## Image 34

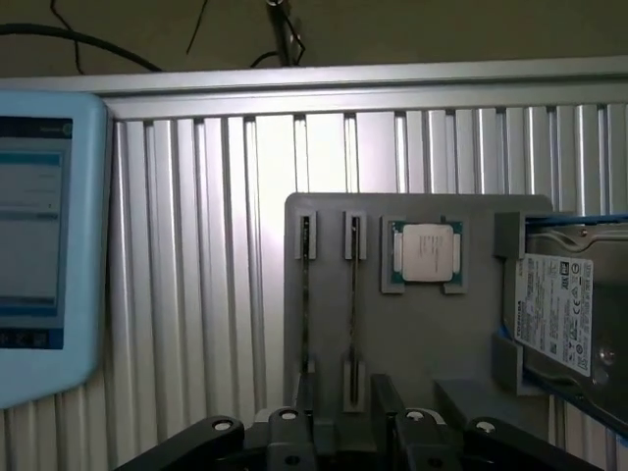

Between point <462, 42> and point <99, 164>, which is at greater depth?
It's point <462, 42>.

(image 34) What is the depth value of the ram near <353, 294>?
It's 29.5 centimeters away.

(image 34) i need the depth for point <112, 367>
Estimated at 30.4 centimeters.

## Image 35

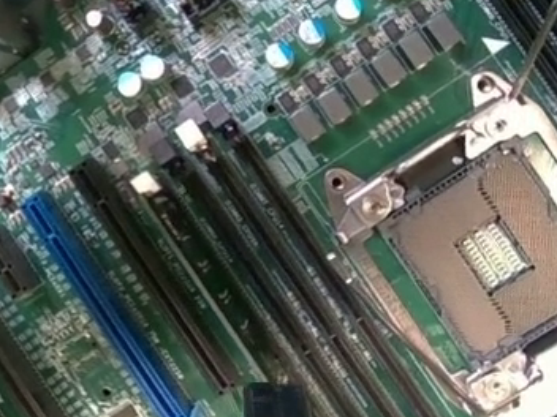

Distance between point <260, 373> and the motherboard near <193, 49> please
Straight line: 11.1 centimeters.

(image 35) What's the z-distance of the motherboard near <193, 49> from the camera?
About 20.4 centimeters.

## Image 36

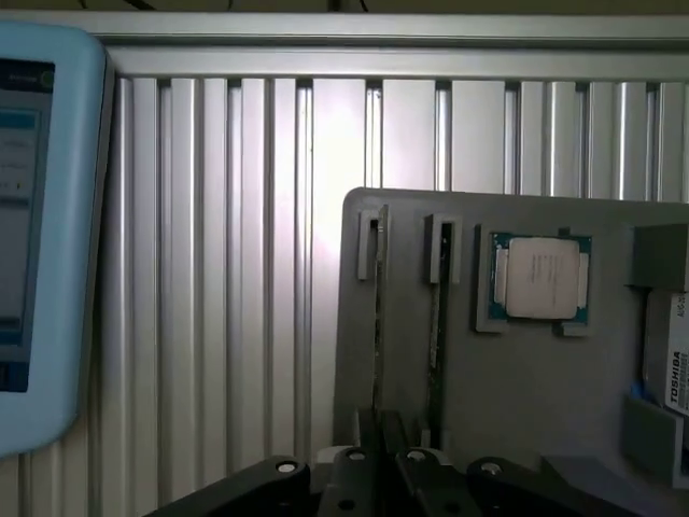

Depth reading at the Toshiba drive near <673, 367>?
It's about 20.9 centimeters away.

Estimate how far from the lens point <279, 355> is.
Approximately 24.3 centimeters.

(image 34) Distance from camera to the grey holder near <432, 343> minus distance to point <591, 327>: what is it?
I'd say 9.8 centimeters.

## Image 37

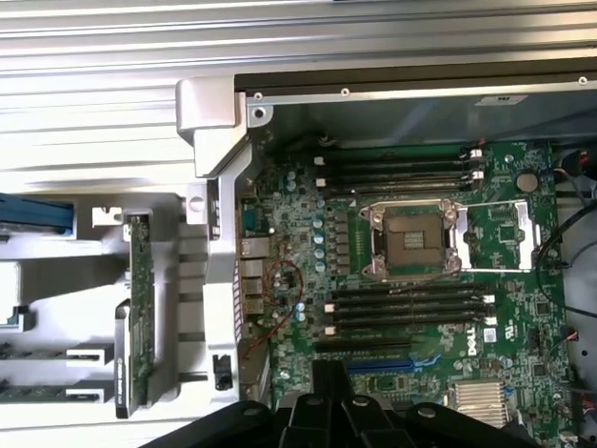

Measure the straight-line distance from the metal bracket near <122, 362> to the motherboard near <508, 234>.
About 36.5 centimeters.

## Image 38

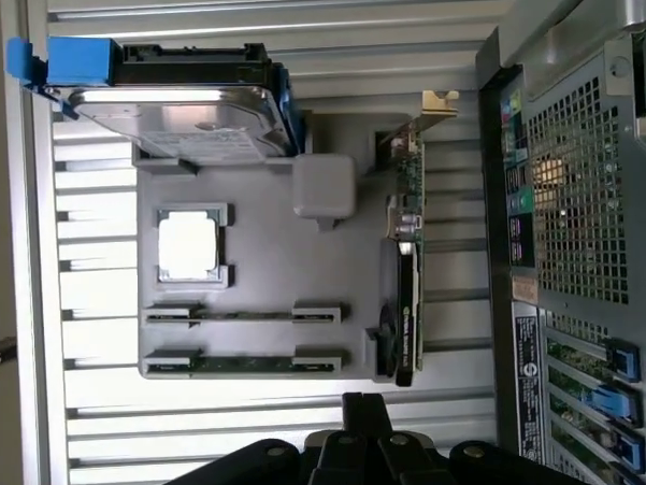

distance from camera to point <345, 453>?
It's 9.9 centimeters away.

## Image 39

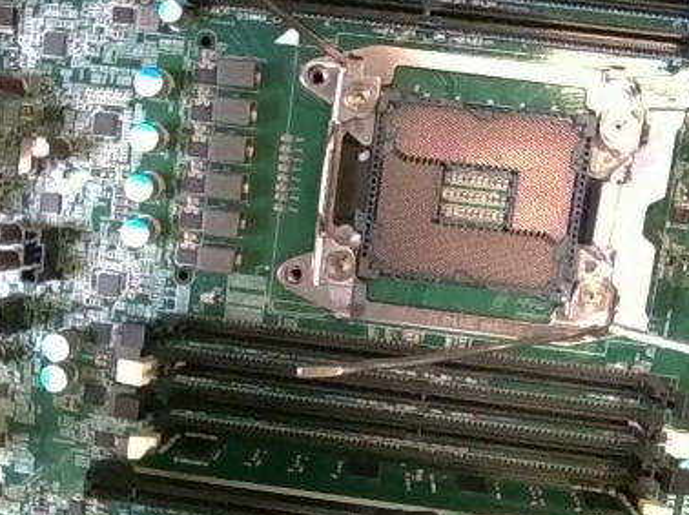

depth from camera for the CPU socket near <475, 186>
The camera is 20.1 centimeters from the CPU socket near <475, 186>.

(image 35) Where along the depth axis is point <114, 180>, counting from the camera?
Estimated at 20.9 centimeters.

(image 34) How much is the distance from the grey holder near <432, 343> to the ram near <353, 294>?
About 7.2 centimeters, straight-line.

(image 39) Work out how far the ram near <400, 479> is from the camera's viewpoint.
19.5 centimeters or so.

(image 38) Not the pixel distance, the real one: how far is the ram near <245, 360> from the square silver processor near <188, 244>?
Roughly 9.9 centimeters in a straight line.

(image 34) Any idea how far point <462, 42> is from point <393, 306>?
~112.8 centimeters

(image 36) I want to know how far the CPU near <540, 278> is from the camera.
22.3 centimeters.

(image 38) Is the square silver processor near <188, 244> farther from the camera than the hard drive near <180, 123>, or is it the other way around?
I'd go with the square silver processor.

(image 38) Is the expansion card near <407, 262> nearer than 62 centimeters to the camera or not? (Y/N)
Y

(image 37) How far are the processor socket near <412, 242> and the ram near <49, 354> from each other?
~36.7 centimeters

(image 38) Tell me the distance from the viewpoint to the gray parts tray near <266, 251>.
I'd say 33.2 centimeters.

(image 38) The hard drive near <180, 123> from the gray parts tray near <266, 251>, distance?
13.5 centimeters

